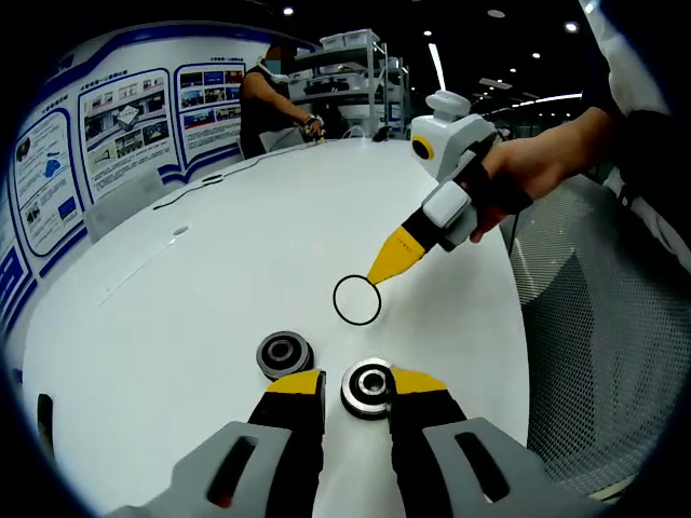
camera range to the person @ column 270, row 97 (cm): 103.6
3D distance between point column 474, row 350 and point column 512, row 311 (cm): 7.4
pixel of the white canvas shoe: Not in frame
